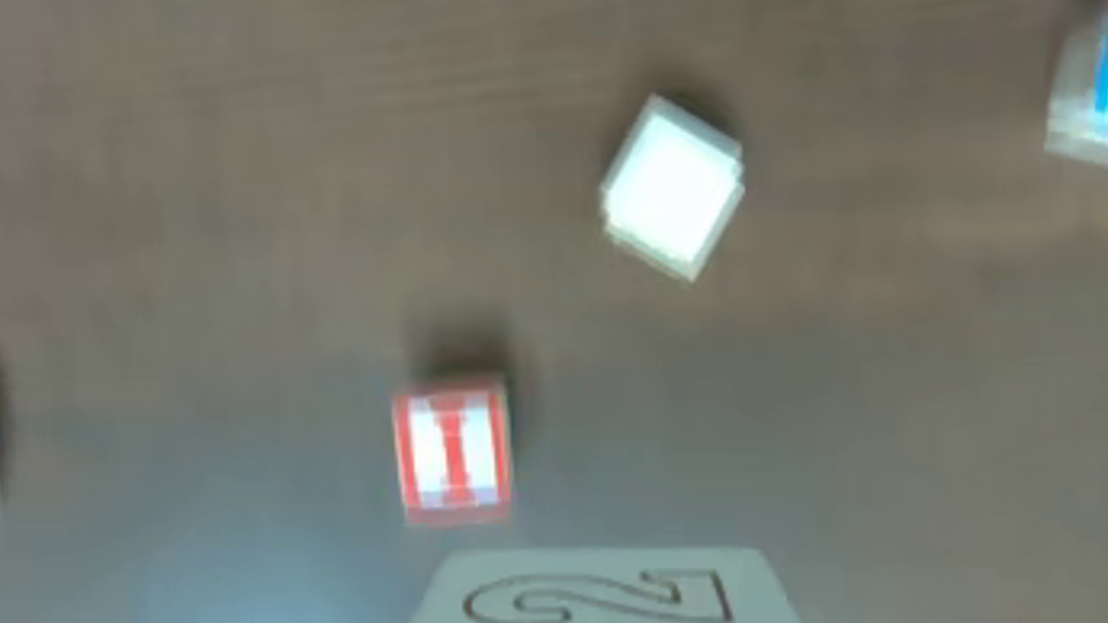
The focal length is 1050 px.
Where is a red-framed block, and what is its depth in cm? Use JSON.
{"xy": [448, 419], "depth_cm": 29.1}
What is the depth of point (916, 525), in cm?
32.7
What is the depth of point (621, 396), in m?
0.322
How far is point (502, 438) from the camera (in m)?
0.292
